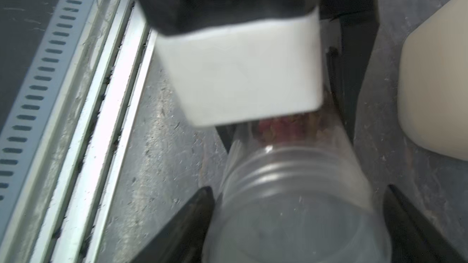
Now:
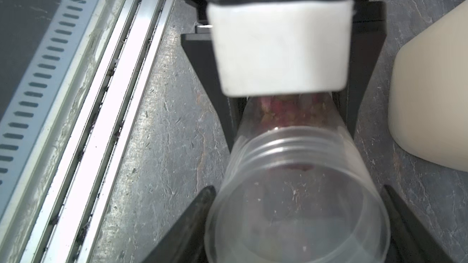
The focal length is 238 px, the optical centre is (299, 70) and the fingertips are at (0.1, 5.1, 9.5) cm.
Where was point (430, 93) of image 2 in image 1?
[441, 83]
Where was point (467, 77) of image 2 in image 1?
out of view
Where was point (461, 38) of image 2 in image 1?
out of view
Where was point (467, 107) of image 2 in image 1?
out of view
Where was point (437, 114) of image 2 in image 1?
[450, 105]
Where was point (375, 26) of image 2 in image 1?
[367, 16]
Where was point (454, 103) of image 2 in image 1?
out of view
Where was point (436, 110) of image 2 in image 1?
[449, 100]
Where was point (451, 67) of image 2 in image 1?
[464, 53]
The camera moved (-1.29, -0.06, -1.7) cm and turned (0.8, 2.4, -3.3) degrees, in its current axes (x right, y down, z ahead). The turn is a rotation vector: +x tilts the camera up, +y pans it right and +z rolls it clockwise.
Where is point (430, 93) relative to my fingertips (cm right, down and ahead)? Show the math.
Same point in image 1: (441, 83)
Lens distortion: small
Corrected for the turn = (441, 83) rotated by (-0.8, -2.4, 3.3) degrees = (427, 94)
Parallax in x = 427 - 430 = -3 px, too small to triangulate
Depth: about 29.1 cm
Right of the camera = (x - centre x) * depth / focal length = (430 - 299) * 29.1 / 238 = 16.0 cm
Down from the camera = (y - centre y) * depth / focal length = (93 - 70) * 29.1 / 238 = 2.8 cm
From the fingertips = (right, down, depth) - fingertips = (16.0, 2.8, 29.1) - (0.1, 5.1, 9.5) = (15.9, -2.3, 19.6) cm
Would the fingertips close on that exact spot? no
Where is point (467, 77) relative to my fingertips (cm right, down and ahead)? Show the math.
Same point in image 1: out of view, so can't triangulate
Depth: about 24.2 cm
Right of the camera = (x - centre x) * depth / focal length = (467 - 299) * 24.2 / 238 = 17.1 cm
Down from the camera = (y - centre y) * depth / focal length = (77 - 70) * 24.2 / 238 = 0.7 cm
From the fingertips = (right, down, depth) - fingertips = (17.1, 0.7, 24.2) - (0.1, 5.1, 9.5) = (17.0, -4.4, 14.7) cm
Would the fingertips close on that exact spot? no
